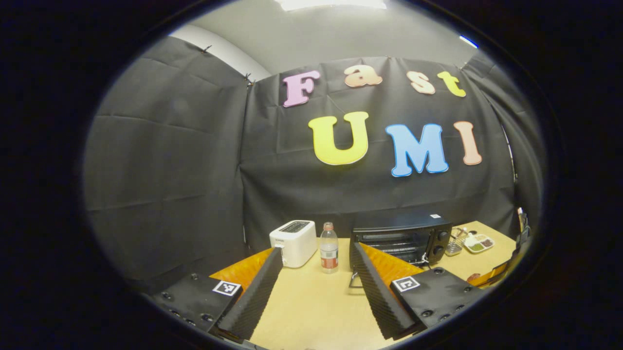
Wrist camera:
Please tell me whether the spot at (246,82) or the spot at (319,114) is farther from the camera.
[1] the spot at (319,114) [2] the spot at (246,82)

[2]

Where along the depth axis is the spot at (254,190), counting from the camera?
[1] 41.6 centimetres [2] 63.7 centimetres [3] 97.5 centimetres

[3]

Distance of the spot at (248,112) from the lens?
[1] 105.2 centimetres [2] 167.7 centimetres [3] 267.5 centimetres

[1]

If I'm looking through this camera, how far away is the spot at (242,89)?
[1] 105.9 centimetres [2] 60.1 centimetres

[1]

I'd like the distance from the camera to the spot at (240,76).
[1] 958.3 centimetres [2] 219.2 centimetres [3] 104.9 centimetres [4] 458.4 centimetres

[3]

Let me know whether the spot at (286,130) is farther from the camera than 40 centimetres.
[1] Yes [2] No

[1]

